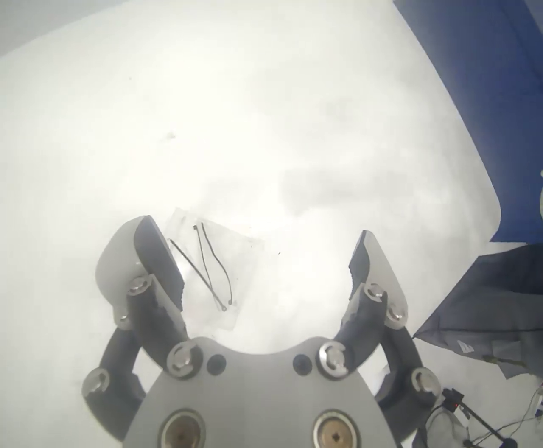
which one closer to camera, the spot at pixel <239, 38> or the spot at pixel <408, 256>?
spot at pixel <239, 38>
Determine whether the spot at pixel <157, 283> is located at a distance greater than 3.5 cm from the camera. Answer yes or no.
yes
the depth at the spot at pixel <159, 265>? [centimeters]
9.1
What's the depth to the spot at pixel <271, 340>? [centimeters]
24.5
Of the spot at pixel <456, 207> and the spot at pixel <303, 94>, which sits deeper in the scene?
spot at pixel <456, 207>
